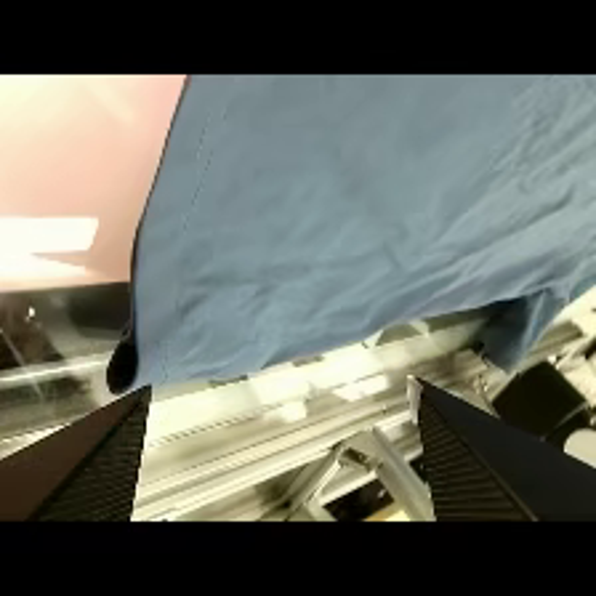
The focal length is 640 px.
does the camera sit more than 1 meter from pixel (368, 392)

No.

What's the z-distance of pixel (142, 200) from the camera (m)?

0.213 meters.

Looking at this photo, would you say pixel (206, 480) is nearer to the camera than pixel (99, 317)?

No.

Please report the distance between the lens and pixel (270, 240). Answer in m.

0.271 meters.

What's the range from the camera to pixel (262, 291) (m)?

0.293 meters.

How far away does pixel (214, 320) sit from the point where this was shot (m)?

0.278 meters.

